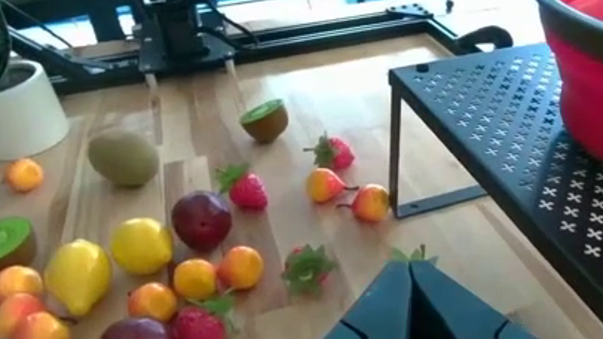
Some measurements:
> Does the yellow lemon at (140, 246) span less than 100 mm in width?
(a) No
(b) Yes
(b)
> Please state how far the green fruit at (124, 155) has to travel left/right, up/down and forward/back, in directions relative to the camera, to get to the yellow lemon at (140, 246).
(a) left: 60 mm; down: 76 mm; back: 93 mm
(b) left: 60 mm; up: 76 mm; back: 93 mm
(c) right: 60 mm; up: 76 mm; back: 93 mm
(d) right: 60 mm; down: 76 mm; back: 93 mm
(d)
